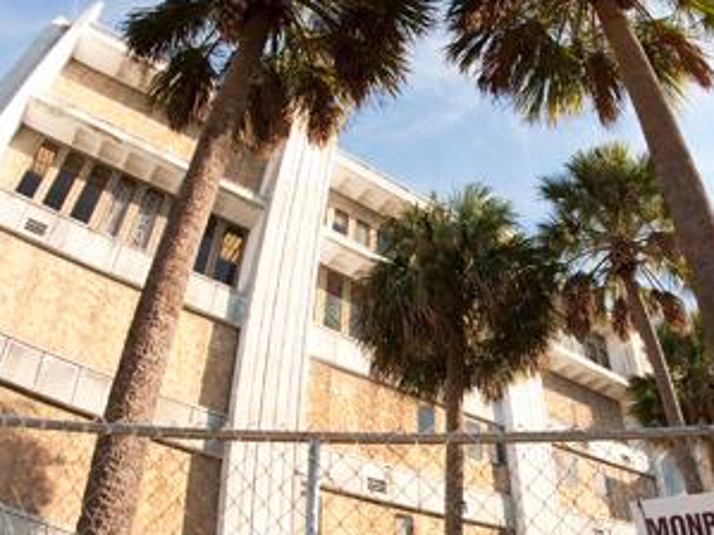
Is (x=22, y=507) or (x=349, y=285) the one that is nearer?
(x=22, y=507)

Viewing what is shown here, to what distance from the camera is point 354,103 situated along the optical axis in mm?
11073

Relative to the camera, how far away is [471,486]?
66.1ft

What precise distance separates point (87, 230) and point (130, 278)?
54.5 inches

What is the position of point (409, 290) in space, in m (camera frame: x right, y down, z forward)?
(1.08, 0.47, 14.99)

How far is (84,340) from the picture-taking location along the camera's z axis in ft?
56.0

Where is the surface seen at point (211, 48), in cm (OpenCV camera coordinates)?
(-186, -289, 1097)

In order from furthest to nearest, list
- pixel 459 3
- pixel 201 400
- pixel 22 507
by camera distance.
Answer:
pixel 201 400 → pixel 22 507 → pixel 459 3

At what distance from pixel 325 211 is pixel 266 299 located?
15.8 ft

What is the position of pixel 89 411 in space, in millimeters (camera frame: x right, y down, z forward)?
(-5321, 3016, 16362)

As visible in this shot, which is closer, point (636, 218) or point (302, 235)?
point (636, 218)

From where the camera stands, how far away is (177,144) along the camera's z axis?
2192cm

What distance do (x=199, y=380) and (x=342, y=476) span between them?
155 inches

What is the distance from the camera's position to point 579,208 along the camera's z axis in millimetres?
15380

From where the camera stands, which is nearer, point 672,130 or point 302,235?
point 672,130

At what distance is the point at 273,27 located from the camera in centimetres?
1071

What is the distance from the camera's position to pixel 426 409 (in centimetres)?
2158

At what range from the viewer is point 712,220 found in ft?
21.3

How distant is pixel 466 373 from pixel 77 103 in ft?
40.3

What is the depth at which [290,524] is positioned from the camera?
15880 millimetres

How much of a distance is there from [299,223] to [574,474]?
11.8 metres

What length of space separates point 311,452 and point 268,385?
15140mm

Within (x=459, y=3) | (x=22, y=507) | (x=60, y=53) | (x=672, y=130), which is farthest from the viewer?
(x=60, y=53)
